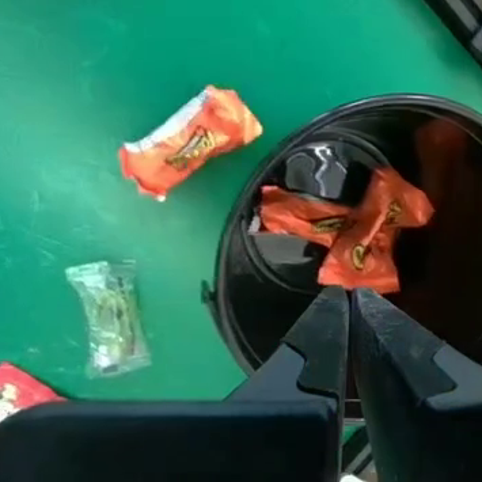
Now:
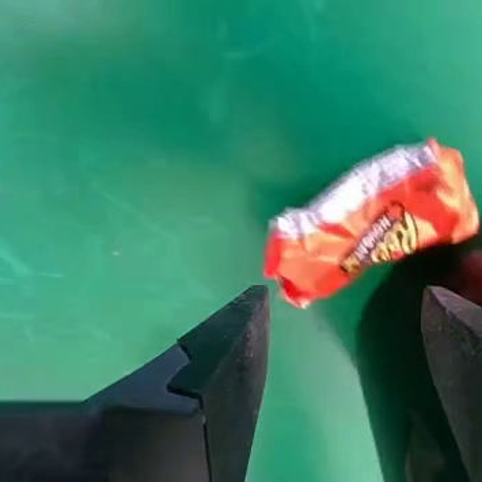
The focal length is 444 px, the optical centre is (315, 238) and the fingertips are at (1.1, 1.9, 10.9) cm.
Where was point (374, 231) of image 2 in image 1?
[190, 144]
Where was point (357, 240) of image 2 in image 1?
[179, 150]
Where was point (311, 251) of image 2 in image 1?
[151, 161]
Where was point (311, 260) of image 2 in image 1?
[153, 166]
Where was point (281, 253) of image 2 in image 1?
[132, 163]
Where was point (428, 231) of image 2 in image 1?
[223, 138]
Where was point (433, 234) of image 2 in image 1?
[227, 139]
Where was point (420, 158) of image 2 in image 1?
[206, 97]
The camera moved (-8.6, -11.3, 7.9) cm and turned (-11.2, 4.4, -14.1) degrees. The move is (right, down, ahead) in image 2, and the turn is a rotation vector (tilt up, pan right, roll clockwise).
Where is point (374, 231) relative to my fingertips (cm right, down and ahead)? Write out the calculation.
Same point in image 1: (190, 144)
Lens distortion: small
Without the rotation = (190, 144) rotated by (11.2, -4.4, 14.1) degrees = (183, 10)
Parallax in y = 10 − 231 = -221 px
Pixels from centre = 10 − 238 = -228 px
Depth = (focal length × move down − pixels from centre × move ahead) ÷ parallax = (444 × (-11.3) − (-228) × 7.9) ÷ (-221) = (-5017.2 − (-1801.2)) ÷ (-221) = -3216 ÷ (-221) = 14.6 cm
Right of the camera = (x − centre x) × depth ÷ focal length = (374 − 315) × 14.6 ÷ 444 = 1.9 cm
Down from the camera = (y − centre y) × depth ÷ focal length = (231 − 238) × 14.6 ÷ 444 = -0.2 cm
Offset = (right, down, depth) − fingertips = (1.9, -0.2, 14.6) − (1.1, 1.9, 10.9) = (0.8, -2.1, 3.7) cm
Is that point where the fingertips would close? no
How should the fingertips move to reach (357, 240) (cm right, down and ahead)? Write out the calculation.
Same point in image 1: (179, 150)
Lens distortion: small
Without the rotation = (179, 150) rotated by (11.2, -4.4, 14.1) degrees = (170, 13)
Parallax in y = 13 − 240 = -227 px
Pixels from centre = 13 − 238 = -225 px
Depth = (focal length × move down − pixels from centre × move ahead) ÷ parallax = (444 × (-11.3) − (-225) × 7.9) ÷ (-227) = (-5017.2 − (-1777.5)) ÷ (-227) = -3239.7 ÷ (-227) = 14.3 cm
Right of the camera = (x − centre x) × depth ÷ focal length = (357 − 315) × 14.3 ÷ 444 = 1.4 cm
Down from the camera = (y − centre y) × depth ÷ focal length = (240 − 238) × 14.3 ÷ 444 = 0.1 cm
Offset = (right, down, depth) − fingertips = (1.4, 0.1, 14.3) − (1.1, 1.9, 10.9) = (0.3, -1.8, 3.4) cm
Is that point where the fingertips would close? no
